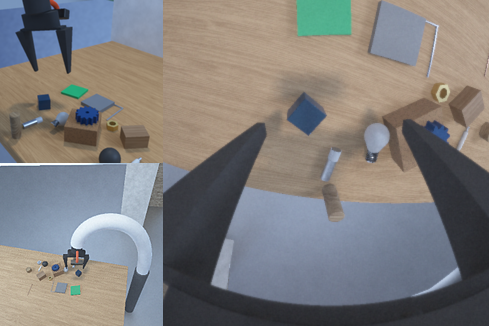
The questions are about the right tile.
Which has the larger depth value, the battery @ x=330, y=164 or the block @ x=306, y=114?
the battery

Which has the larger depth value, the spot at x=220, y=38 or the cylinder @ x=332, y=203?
the cylinder @ x=332, y=203

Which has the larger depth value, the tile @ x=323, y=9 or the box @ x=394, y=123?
the box

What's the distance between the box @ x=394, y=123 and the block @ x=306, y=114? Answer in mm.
roughly 108 mm

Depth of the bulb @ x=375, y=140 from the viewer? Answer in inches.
roughly 9 in

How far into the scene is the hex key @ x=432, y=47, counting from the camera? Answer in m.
roughly 0.20 m

